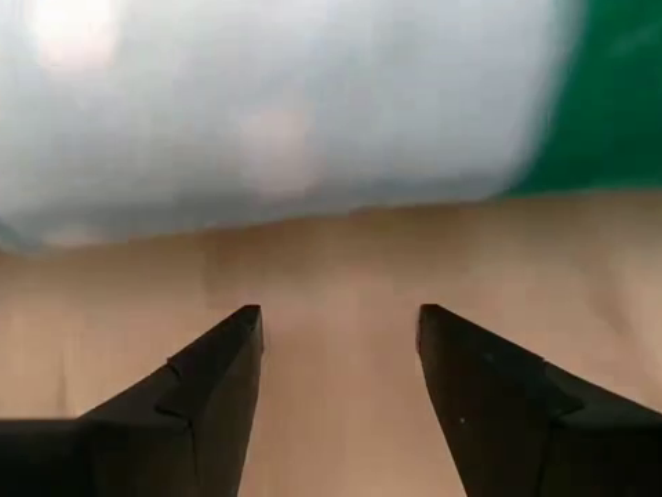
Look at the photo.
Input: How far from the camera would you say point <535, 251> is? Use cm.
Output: About 16.9 cm.
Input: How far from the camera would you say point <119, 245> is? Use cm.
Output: About 15.7 cm.
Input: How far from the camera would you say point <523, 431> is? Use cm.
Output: About 6.7 cm.
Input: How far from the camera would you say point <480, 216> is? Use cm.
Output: About 17.0 cm.
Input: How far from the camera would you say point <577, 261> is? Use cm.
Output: About 16.8 cm.
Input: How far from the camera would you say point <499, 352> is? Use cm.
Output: About 8.0 cm.
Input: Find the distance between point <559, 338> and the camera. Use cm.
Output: It's roughly 16.1 cm from the lens.
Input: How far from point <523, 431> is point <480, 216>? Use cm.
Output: Somewhere around 11.3 cm.
